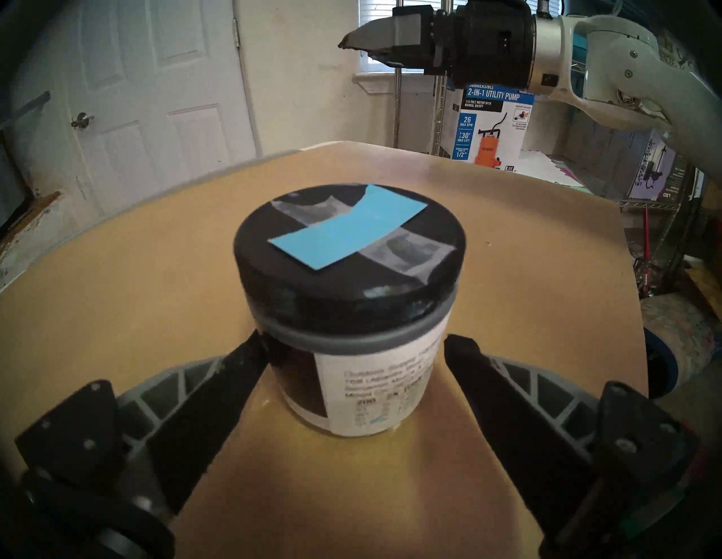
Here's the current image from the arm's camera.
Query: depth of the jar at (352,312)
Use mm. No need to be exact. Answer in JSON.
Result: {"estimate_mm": 59}
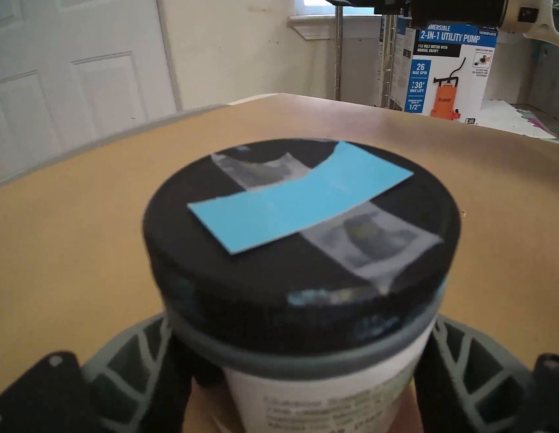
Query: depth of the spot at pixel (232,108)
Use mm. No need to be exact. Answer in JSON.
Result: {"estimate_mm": 439}
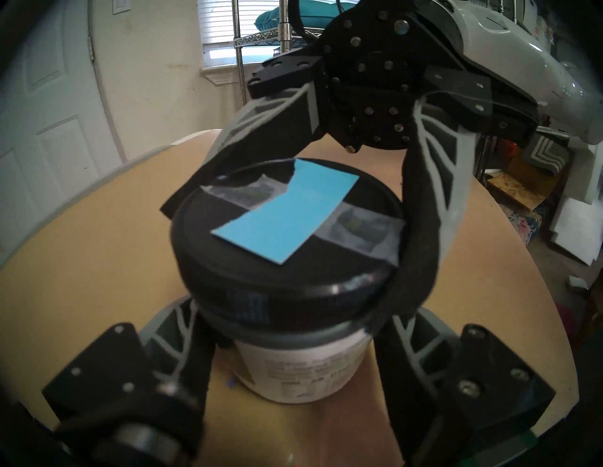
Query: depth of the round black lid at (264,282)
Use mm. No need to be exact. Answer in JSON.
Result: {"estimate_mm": 52}
